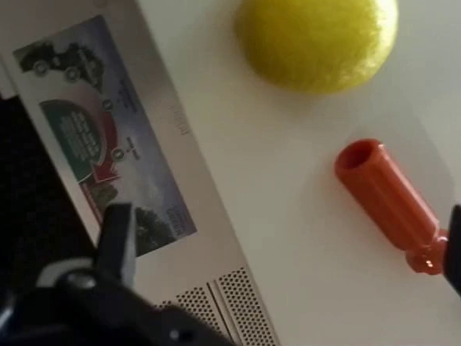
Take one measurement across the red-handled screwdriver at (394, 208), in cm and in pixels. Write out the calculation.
Actual size: about 2.7 cm
Edges: (375, 224), (417, 191)
Size in the image = sqrt((417 - 375)^2 + (224 - 191)^2) = 53 px
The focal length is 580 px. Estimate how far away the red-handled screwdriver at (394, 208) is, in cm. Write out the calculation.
Distance = focal length * actual size / size in the image = 580 * 2.7 / 53 = 29.5 cm
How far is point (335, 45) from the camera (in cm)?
25.5
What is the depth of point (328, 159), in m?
0.313
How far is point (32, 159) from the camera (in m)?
1.103
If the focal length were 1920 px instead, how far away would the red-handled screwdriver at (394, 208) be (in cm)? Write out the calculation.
Distance = focal length * actual size / size in the image = 1920 * 2.7 / 53 = 97.8 cm
